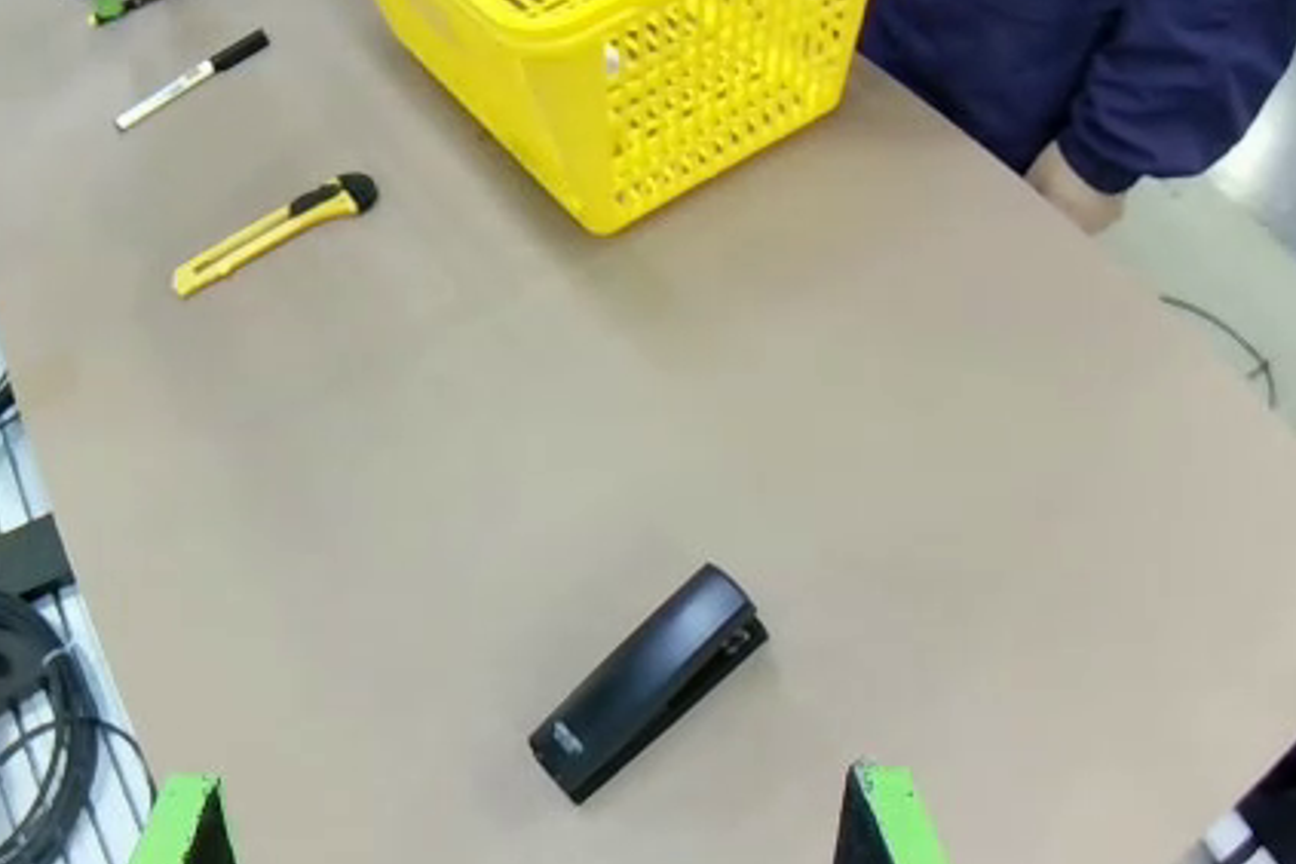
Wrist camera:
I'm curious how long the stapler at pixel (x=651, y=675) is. Around 11.5 centimeters long.
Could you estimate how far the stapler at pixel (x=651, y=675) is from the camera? Maybe 45.9 centimeters.
